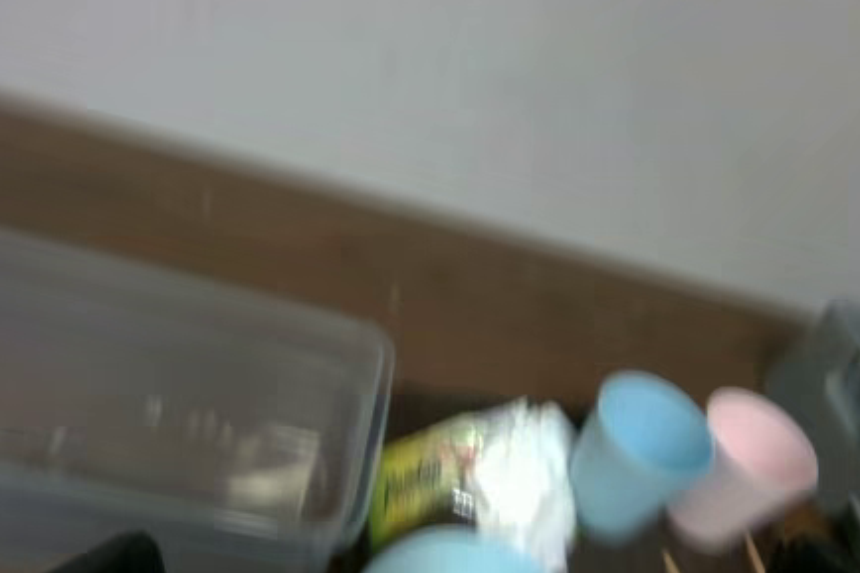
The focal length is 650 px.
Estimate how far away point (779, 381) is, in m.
0.578
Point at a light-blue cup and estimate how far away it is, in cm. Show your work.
Pixel: (646, 441)
Edges: (575, 496), (688, 399)
Span in the image = √((688 − 575)² + (496 − 399)²) = 149 px
Actual span ≈ 9.3 cm
Distance from the camera = focal length × actual span ÷ span in the image = 650 × 9.3 ÷ 149 = 40.6 cm
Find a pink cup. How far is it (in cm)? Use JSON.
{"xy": [759, 480], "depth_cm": 37.6}
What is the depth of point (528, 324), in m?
0.559
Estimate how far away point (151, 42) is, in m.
0.542
